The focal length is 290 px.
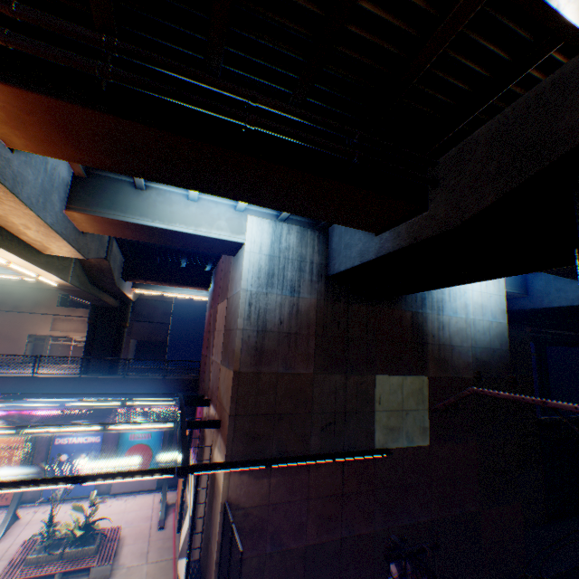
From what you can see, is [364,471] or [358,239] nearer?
[358,239]

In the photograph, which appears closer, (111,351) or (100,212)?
(100,212)

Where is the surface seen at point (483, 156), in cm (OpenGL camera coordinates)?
(426, 291, -635)

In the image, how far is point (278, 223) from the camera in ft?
39.2

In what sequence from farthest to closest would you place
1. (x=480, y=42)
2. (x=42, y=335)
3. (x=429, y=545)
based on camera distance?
1. (x=42, y=335)
2. (x=429, y=545)
3. (x=480, y=42)

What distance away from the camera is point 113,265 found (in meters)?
16.8

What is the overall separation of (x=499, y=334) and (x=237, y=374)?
14.6 meters

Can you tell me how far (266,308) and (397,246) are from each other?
530 cm

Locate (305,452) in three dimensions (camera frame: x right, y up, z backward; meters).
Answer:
(0.60, -6.19, -10.98)

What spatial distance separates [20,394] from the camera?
13781 millimetres

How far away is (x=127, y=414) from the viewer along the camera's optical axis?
62.7ft

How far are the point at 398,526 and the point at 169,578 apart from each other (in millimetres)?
9914

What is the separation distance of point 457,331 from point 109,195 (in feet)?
53.9

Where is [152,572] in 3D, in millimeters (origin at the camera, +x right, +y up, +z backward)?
(-5951, -12276, -12570)

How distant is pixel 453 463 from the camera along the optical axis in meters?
13.5

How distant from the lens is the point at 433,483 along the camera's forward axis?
12.9m

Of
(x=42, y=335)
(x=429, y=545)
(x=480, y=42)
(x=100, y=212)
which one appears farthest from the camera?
(x=42, y=335)

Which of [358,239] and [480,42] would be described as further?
[358,239]

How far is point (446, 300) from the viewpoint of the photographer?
14867 mm

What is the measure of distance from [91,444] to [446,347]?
70.8 ft

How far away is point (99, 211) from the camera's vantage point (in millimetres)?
9641

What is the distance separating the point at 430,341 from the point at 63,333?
40541mm

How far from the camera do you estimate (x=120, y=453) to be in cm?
1856
